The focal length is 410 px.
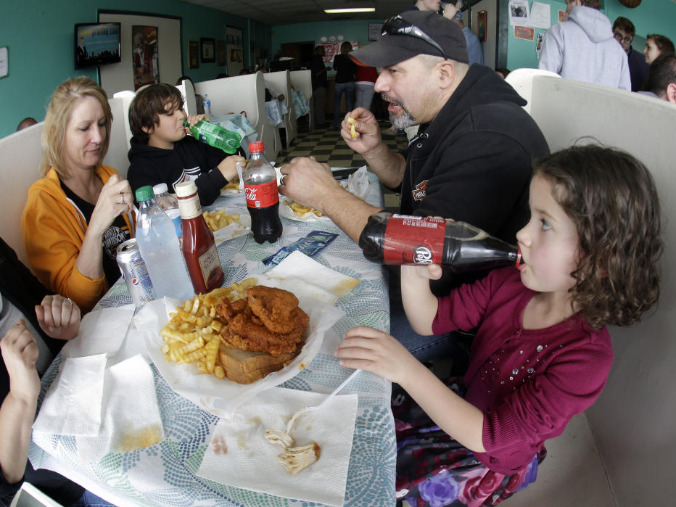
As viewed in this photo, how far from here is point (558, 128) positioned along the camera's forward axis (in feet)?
5.30

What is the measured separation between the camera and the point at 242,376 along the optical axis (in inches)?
30.8

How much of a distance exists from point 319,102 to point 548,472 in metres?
9.22

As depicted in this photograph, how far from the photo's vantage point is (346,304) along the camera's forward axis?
103 centimetres

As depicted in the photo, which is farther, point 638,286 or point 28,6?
point 28,6

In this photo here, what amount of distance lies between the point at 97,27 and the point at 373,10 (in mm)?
8762

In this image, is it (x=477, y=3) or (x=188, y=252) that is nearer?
(x=188, y=252)

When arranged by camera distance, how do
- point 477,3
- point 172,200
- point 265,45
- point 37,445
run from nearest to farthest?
point 37,445 < point 172,200 < point 477,3 < point 265,45

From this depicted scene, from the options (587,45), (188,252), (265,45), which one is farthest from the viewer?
(265,45)

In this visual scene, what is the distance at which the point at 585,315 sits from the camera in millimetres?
819

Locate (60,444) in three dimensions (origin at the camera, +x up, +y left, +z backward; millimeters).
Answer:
(-328, 477, -704)

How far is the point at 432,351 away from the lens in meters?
1.40

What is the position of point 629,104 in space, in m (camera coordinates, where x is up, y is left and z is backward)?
(0.40, -0.78, -1.10)

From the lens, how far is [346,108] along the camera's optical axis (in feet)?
30.6

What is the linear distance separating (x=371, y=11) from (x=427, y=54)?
1287 centimetres

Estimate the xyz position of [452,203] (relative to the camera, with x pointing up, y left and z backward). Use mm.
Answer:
(130, -297, -1067)

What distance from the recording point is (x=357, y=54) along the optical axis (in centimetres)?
149

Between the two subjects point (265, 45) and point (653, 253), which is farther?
point (265, 45)

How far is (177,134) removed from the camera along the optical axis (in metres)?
2.23

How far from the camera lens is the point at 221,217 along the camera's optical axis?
1510 millimetres

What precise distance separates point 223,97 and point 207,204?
11.3 feet

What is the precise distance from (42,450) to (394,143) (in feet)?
22.1

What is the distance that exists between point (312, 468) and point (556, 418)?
48cm
